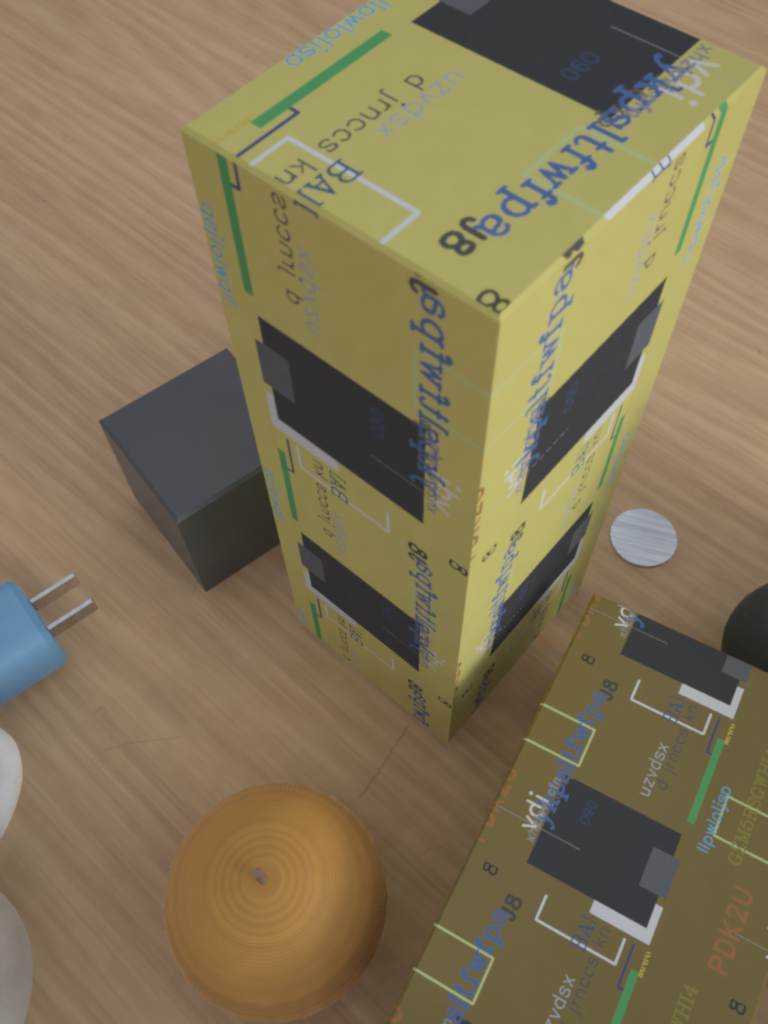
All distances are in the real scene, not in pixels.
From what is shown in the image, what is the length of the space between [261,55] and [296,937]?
17.64 inches

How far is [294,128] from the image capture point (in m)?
0.155

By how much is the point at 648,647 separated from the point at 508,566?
57 mm

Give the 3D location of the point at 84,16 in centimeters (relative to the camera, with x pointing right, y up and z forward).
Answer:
(-16.9, 28.0, 52.5)

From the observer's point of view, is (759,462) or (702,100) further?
(759,462)

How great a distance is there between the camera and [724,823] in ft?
0.757

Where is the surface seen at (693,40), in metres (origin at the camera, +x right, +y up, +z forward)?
(0.055, 0.084, 0.165)

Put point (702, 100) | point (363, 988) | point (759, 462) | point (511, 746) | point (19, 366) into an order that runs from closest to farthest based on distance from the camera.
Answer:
point (702, 100), point (363, 988), point (511, 746), point (759, 462), point (19, 366)

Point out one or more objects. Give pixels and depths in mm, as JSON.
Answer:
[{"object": "box", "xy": [458, 306], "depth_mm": 137}]

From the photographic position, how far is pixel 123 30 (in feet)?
1.696

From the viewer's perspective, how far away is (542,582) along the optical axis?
273 millimetres

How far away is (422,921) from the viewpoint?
27.9cm

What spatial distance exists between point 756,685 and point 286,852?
5.18 inches

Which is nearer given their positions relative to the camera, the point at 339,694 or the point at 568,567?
the point at 568,567

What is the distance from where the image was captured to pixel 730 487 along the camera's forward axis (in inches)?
13.99

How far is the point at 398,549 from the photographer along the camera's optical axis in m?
0.219

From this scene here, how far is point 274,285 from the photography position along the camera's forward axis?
17.1 centimetres
